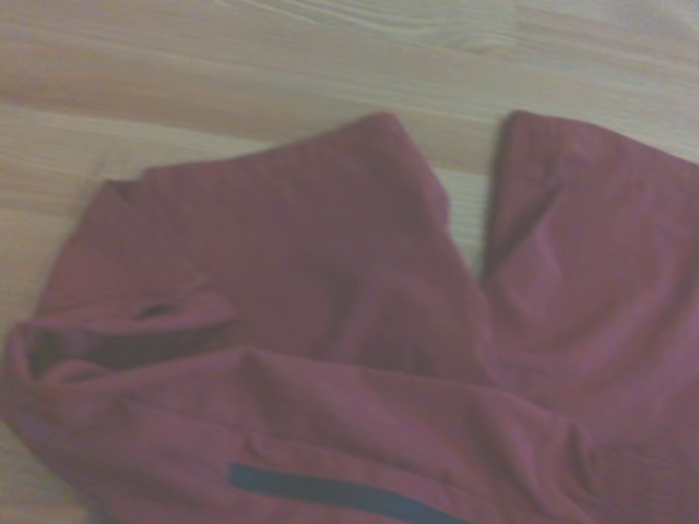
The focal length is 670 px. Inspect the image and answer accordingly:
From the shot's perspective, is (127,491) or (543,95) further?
(543,95)

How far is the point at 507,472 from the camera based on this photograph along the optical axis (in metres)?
0.309

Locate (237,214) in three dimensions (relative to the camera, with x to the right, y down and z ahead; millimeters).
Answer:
(-55, -25, 334)

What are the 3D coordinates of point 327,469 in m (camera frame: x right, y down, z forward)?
(-0.009, 0.090, 0.296)

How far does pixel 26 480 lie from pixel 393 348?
0.551 feet

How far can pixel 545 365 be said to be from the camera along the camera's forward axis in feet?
1.104

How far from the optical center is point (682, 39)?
0.439 m

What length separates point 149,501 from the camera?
0.279 metres

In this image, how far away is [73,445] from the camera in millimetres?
274

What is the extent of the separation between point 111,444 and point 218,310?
74 millimetres

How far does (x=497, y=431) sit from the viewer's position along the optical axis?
12.28 inches

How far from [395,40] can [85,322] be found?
23.1cm

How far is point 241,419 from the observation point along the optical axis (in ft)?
0.972

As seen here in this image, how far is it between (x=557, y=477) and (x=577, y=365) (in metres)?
0.057

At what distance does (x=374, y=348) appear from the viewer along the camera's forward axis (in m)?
0.324

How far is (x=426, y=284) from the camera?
0.337 meters

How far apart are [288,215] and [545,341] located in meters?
0.145

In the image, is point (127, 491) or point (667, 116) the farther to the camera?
point (667, 116)

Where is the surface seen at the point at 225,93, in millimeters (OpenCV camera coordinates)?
(-64, -91, 356)

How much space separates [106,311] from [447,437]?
0.540 feet
